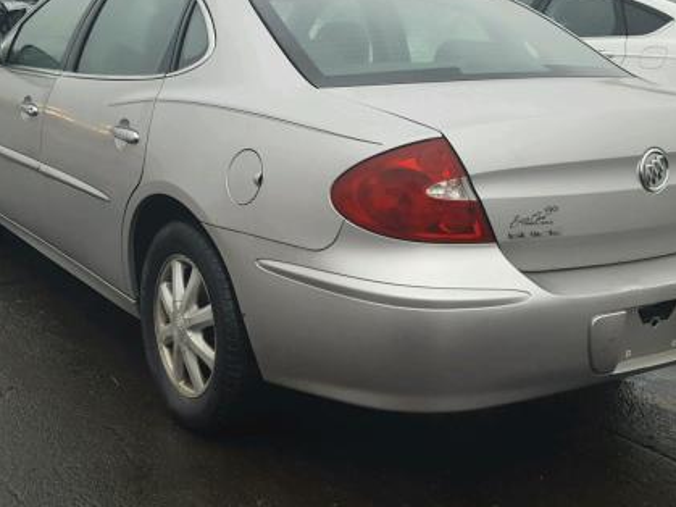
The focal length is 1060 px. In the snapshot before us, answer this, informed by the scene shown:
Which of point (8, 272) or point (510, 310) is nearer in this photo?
point (510, 310)

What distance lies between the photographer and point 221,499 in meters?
3.11

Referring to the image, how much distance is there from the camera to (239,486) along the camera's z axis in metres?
3.18

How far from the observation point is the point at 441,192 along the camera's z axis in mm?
2782

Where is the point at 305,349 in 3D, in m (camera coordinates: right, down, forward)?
(-0.09, 0.27, 2.97)

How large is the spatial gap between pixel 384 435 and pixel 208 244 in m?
0.90

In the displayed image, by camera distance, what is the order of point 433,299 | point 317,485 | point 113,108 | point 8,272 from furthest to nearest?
point 8,272, point 113,108, point 317,485, point 433,299

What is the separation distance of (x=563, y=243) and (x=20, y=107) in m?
2.75

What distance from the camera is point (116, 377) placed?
4.07m

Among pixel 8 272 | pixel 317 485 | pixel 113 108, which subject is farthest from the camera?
pixel 8 272

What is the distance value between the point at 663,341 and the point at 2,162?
3.18 m

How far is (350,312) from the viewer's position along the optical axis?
2.82 m

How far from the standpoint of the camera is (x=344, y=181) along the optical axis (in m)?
2.84

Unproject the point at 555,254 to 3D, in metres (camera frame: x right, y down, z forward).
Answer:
(0.60, 0.00, 2.92)

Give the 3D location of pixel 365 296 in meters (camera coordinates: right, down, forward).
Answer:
(0.07, 0.11, 2.78)

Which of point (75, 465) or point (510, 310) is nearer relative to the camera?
point (510, 310)

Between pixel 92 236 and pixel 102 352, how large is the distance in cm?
54

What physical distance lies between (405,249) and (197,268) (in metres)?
0.83

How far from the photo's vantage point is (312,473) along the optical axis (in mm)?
3287

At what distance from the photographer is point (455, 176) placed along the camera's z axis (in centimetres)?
279

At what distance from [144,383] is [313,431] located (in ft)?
2.55

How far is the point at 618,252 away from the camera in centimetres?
302

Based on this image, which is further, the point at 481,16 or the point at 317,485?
the point at 481,16
